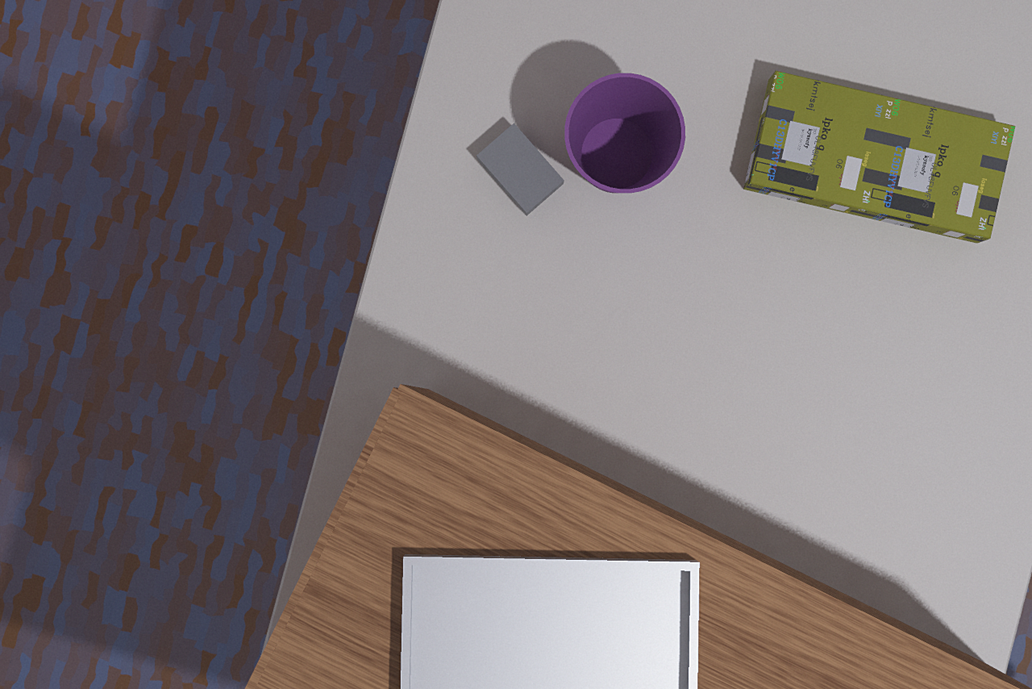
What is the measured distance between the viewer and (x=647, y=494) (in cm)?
128.7

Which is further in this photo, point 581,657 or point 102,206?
point 102,206

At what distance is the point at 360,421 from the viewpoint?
128.9cm

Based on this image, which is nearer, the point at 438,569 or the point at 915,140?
the point at 438,569

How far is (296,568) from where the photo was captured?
1.28 metres

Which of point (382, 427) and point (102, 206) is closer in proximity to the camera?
point (382, 427)

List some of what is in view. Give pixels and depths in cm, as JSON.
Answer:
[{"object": "box", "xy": [879, 157], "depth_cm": 125.8}, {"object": "cup", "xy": [625, 133], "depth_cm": 129.3}]

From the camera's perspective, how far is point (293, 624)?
97.7 centimetres

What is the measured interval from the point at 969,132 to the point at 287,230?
41.96 inches

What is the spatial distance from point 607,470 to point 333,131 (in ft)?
3.15

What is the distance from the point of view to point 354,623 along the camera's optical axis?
3.204 feet

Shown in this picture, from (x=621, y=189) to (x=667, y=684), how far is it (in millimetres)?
377

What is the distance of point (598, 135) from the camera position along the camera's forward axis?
1.29 m

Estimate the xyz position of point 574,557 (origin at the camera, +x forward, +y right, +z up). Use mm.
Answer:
(978, 34, -124)

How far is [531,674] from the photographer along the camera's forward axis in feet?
3.19

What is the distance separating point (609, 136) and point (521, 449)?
389mm

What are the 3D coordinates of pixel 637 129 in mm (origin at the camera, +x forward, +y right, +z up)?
(1293, 93, 165)

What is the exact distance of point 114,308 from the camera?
2116 mm
